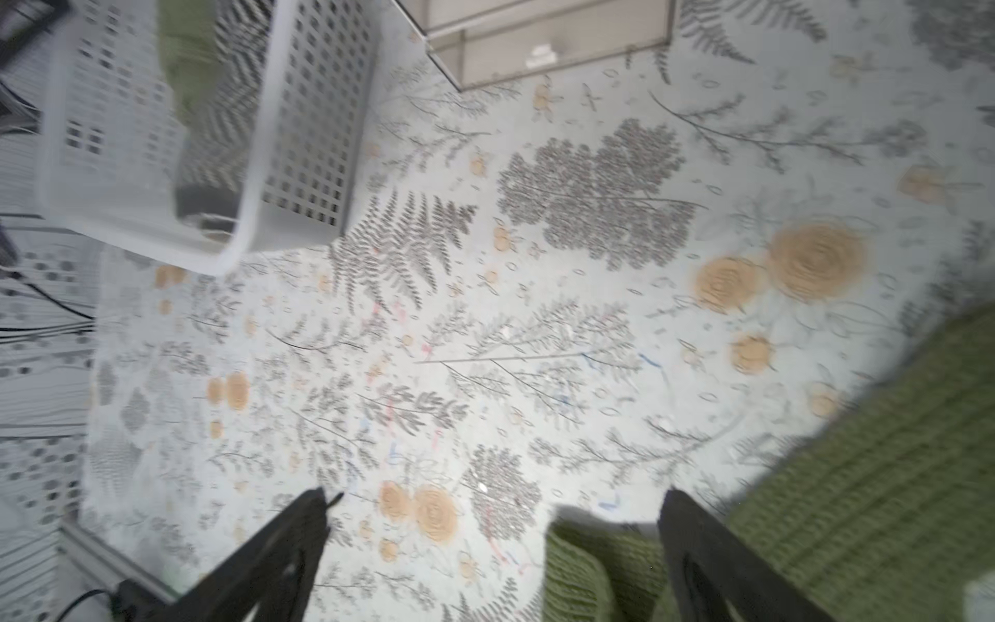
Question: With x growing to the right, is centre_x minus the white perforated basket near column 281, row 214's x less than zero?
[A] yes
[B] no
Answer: B

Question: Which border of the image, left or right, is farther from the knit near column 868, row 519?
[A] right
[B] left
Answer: B

